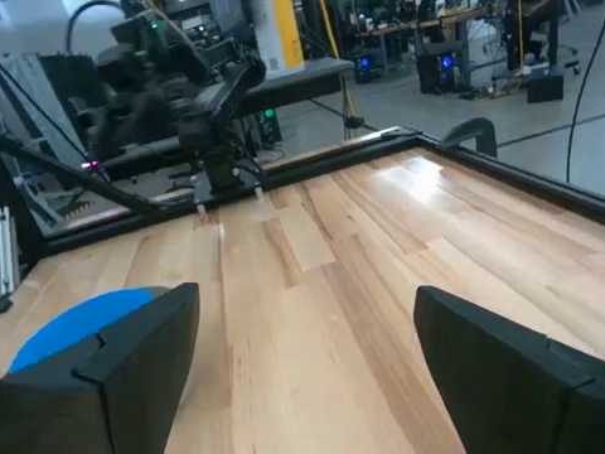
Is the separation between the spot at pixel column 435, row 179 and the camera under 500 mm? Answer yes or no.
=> no
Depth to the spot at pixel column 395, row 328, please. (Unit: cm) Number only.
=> 35.3
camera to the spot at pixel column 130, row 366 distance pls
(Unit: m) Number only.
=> 0.080
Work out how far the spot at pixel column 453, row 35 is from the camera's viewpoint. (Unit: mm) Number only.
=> 3976
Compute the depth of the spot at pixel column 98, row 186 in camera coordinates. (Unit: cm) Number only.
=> 69.6
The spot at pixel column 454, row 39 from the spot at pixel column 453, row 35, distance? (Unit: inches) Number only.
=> 3.3
